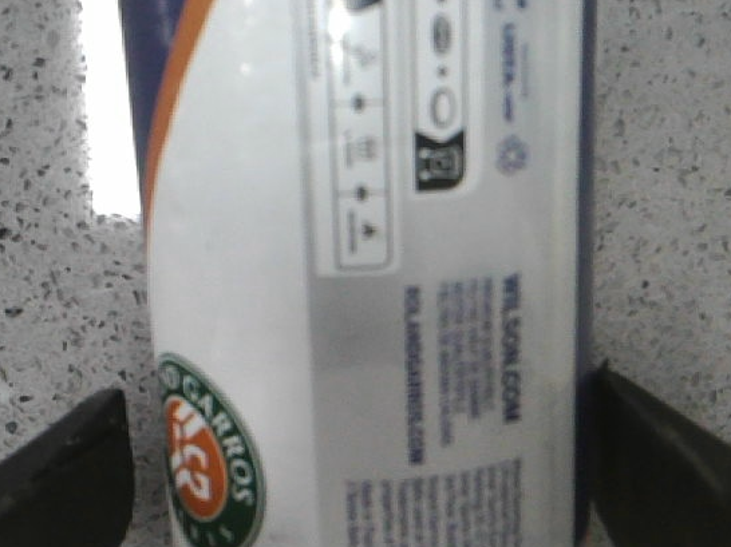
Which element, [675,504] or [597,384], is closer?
[675,504]

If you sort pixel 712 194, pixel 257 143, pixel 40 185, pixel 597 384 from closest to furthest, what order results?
pixel 257 143
pixel 597 384
pixel 40 185
pixel 712 194

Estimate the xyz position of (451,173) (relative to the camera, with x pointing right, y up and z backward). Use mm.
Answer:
(10, 12, -79)

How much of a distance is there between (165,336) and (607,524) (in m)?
0.08

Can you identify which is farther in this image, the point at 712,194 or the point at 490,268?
the point at 712,194

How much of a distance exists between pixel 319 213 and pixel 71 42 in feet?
0.28

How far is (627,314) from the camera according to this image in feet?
0.54

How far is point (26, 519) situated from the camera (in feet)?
0.26

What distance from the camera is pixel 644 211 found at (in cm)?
15.9

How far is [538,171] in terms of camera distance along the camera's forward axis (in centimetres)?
8.3

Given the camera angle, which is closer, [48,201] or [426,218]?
[426,218]

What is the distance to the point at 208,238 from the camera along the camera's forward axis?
8.1 centimetres

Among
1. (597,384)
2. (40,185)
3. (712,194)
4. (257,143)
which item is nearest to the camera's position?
(257,143)

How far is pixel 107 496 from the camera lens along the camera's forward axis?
102 millimetres

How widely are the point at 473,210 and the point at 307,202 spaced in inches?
0.80

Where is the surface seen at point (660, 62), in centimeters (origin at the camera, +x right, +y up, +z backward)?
(6.7, 4.8, -15.1)

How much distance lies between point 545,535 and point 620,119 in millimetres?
98

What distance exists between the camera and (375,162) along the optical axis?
77mm

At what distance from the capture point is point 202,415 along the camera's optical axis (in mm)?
88

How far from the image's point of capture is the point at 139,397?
0.493 feet

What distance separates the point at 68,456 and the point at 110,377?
0.06 m

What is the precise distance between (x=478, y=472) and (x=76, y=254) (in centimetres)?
9.8

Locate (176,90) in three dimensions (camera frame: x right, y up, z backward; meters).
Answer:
(-0.023, 0.022, -0.078)
